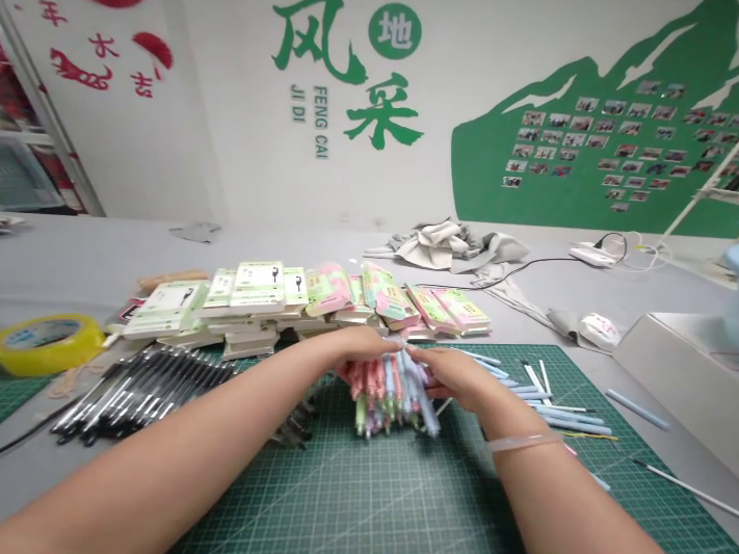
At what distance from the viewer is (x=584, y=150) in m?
2.830

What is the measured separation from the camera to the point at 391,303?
575mm

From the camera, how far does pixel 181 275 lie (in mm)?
740

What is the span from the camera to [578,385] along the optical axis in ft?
1.510

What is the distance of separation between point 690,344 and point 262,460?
57.9cm

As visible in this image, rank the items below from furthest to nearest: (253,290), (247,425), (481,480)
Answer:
(253,290)
(481,480)
(247,425)

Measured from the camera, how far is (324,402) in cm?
42.1

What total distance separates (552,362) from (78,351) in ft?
2.402

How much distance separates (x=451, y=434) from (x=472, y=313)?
0.312 m

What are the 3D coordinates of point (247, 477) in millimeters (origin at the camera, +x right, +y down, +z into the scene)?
(-125, 272, 327)

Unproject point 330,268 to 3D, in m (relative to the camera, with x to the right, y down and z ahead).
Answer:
(-0.077, -0.022, 0.668)

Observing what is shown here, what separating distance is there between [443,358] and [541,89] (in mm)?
3111

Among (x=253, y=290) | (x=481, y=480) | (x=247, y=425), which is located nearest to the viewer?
(x=247, y=425)

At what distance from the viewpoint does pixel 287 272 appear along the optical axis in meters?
0.640

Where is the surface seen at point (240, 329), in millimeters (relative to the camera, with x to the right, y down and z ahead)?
(-198, 109, 513)

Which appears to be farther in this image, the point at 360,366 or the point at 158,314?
the point at 158,314

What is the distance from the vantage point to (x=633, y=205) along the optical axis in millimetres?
3236

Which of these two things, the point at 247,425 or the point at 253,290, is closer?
the point at 247,425

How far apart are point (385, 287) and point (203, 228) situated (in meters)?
0.800

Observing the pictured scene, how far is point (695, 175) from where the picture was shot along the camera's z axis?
3048 mm

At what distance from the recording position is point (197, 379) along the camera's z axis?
17.47 inches

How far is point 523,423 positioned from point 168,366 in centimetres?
44.2

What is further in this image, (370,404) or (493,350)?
(493,350)
